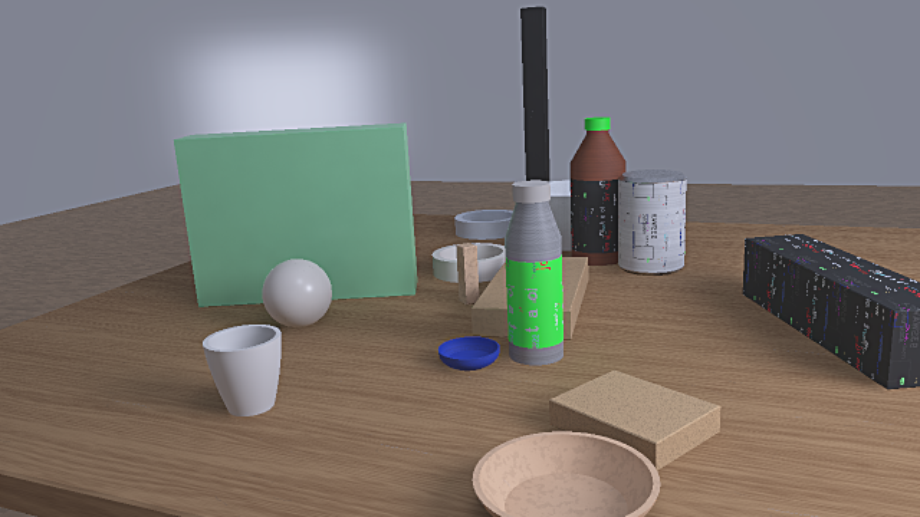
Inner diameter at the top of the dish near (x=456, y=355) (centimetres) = 4.8
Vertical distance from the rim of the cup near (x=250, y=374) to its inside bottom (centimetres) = 5.2
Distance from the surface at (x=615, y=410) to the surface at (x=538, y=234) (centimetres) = 15.9
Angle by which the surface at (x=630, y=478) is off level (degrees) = 51
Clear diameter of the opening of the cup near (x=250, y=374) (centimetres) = 4.8
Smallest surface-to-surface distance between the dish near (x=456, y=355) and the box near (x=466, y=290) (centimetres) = 12.8
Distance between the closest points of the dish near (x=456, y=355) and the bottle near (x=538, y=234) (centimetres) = 0.9
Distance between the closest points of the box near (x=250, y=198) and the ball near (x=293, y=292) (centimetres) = 4.5
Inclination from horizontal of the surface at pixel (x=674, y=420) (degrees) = 0
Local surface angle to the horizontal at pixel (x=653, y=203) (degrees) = 90
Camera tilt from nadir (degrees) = 75
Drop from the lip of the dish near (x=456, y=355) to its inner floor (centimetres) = 1.0
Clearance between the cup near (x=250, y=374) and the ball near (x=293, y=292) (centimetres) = 12.0
